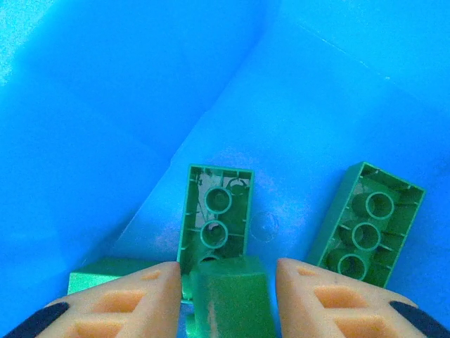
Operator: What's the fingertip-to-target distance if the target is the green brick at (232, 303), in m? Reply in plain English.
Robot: Straight-line range from the fingertips to the green brick at (232, 303): 0.012 meters.
